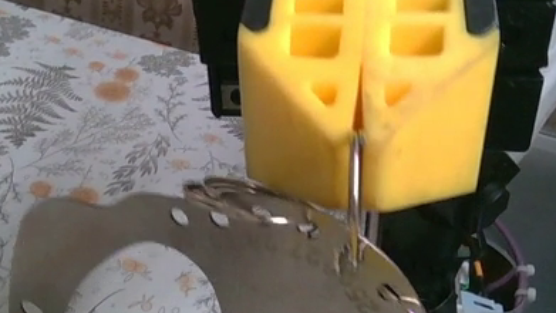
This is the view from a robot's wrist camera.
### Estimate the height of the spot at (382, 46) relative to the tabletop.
roughly 12.7 inches

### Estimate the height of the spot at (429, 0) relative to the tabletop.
roughly 12.9 inches

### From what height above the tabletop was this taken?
roughly 14.5 inches

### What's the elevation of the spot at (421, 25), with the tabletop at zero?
roughly 12.9 inches

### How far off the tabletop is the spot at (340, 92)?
roughly 12.6 inches

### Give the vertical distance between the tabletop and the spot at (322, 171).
roughly 12.1 inches

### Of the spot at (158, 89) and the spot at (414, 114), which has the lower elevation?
the spot at (158, 89)

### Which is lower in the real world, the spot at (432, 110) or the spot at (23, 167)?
the spot at (23, 167)

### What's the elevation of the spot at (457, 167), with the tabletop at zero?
roughly 12.1 inches

